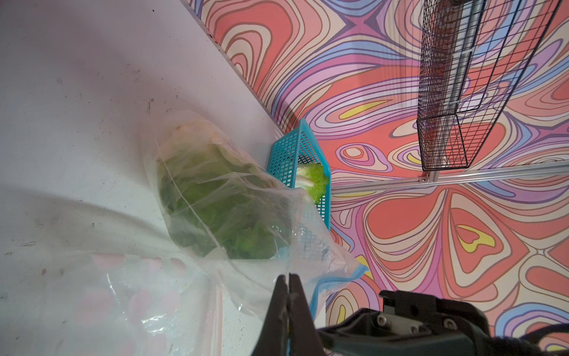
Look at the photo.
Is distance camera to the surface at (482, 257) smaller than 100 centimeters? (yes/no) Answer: Yes
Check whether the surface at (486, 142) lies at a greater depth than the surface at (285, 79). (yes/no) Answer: Yes
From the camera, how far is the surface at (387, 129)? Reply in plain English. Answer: About 64.8 centimeters.
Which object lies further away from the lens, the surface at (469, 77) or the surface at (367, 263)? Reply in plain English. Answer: I think the surface at (367, 263).
